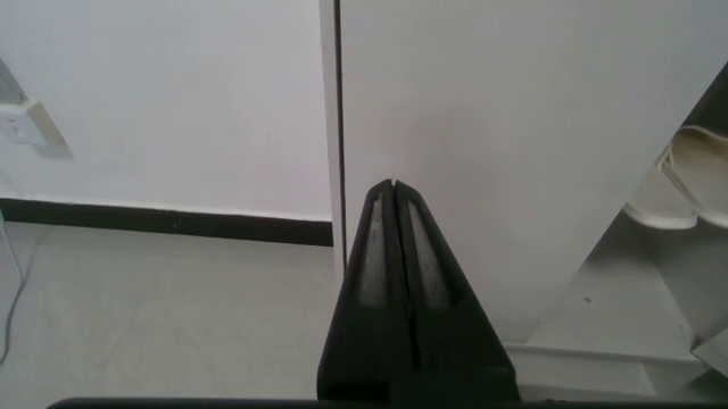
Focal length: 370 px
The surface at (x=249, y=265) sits 68.1 cm from the camera.
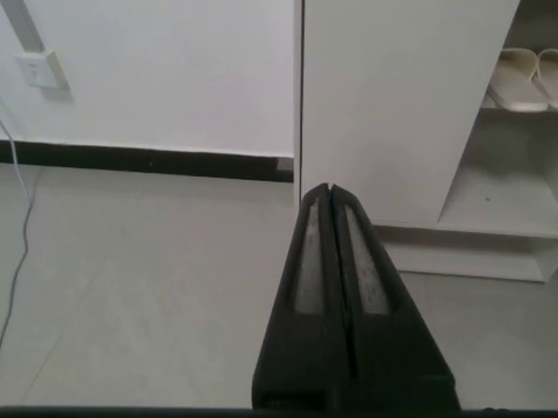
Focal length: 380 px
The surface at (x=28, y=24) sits 70.9 cm from the camera.
